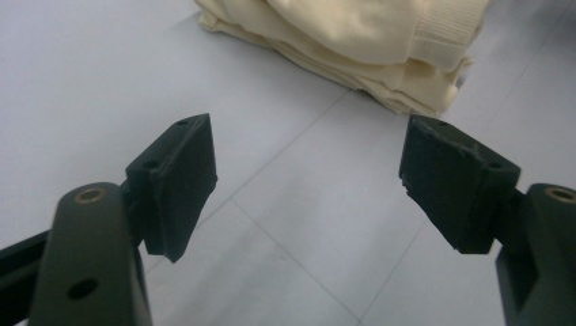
[INFO] the garment near (353, 46) observed depth: 18.0 centimetres
